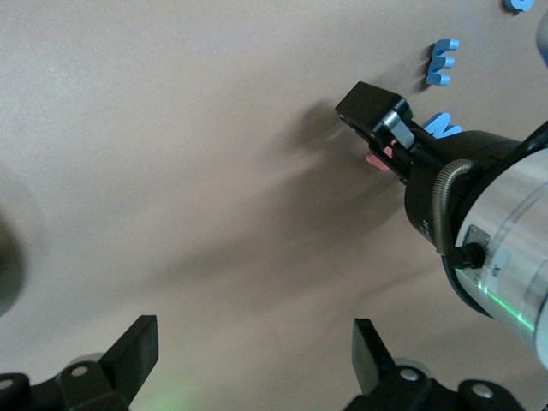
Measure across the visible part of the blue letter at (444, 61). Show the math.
Actual size: about 2.0 cm
Edge pixels: (431, 58), (453, 64)
Apparent size = sqrt((453 - 431)^2 + (64 - 58)^2) = 23 px
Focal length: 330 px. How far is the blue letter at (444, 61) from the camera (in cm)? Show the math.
Distance from the camera = focal length * actual size / apparent size = 330 * 2.0 / 23 = 28.7 cm
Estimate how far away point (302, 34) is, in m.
0.272
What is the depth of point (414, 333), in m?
0.443
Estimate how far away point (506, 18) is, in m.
0.290
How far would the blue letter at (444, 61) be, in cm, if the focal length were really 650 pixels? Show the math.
Distance from the camera = focal length * actual size / apparent size = 650 * 2.0 / 23 = 56.5 cm
